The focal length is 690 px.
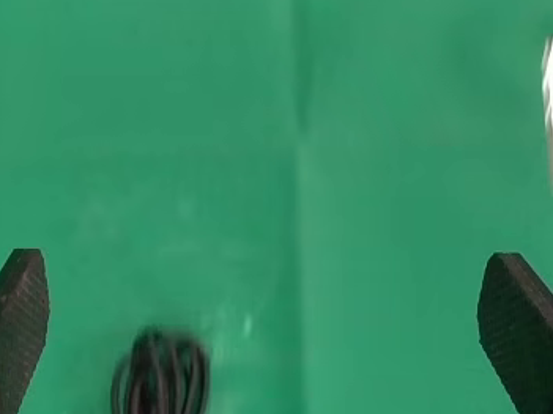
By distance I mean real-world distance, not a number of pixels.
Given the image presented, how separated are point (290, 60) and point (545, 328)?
0.266 m

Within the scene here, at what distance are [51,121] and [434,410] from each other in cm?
25.5

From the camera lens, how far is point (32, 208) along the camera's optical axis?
0.367m

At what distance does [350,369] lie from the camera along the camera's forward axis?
35.6cm

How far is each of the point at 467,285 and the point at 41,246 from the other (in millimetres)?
227

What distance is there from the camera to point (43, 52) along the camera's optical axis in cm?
37.6

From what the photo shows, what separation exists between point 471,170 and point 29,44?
250 millimetres

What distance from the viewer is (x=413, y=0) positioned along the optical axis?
0.376 metres

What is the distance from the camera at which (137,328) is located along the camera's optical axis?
360mm

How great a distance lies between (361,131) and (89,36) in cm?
15.8

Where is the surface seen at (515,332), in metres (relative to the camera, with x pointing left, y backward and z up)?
(-0.049, -0.144, -0.026)

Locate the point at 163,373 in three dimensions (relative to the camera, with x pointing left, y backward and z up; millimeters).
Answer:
(58, -343, -85)

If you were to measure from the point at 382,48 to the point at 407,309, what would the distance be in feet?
0.456

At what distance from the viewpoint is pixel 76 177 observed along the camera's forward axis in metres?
0.369

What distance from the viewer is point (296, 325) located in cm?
35.8

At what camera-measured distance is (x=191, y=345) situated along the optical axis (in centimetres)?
35.3

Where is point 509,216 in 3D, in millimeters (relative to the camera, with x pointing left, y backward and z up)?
(-120, -363, -5)

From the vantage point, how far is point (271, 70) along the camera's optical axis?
373 mm
